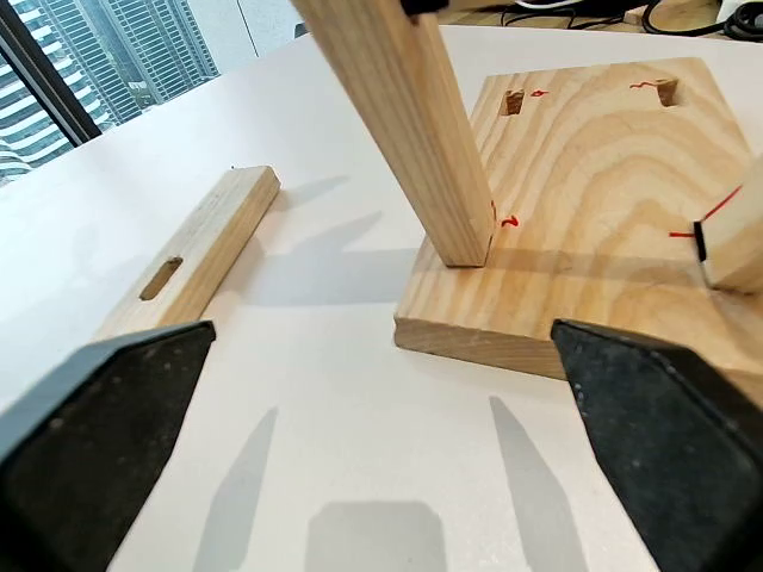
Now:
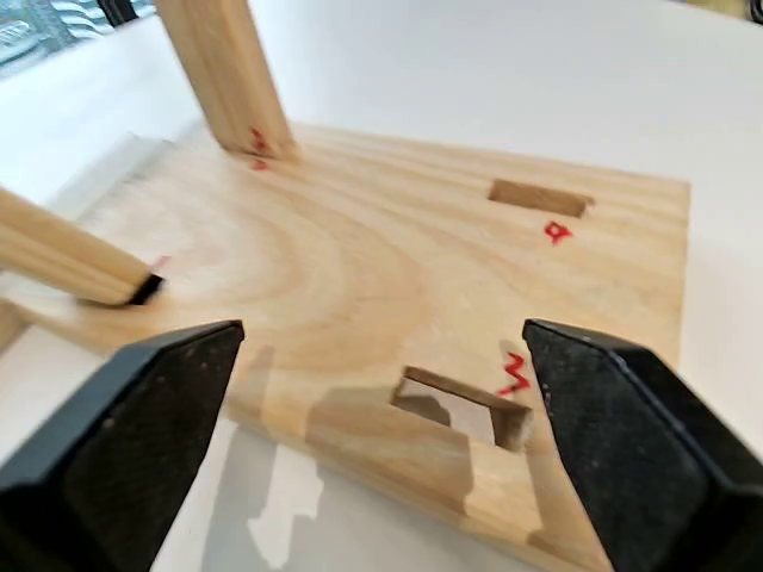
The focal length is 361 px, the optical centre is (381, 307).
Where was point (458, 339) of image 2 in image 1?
[558, 213]
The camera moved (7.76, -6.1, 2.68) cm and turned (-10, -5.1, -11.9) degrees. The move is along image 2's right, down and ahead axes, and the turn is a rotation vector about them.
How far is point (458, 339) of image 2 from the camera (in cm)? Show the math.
In image 1: (558, 213)
Lens distortion: small
With the camera's turn undone = (558, 213) rotated by (10, 5.1, 11.9) degrees = (636, 183)
Disparity in x = 636 − 458 = 178 px
Pixels from centre = 636 − 381 = 255 px
Depth = (focal length × move right − pixels from centre × move ahead) ÷ disparity = (361 × 7.76 − 255 × 2.68) ÷ 178 = (2801.36 − 683.4) ÷ 178 = 2117.96 ÷ 178 = 11.9 cm
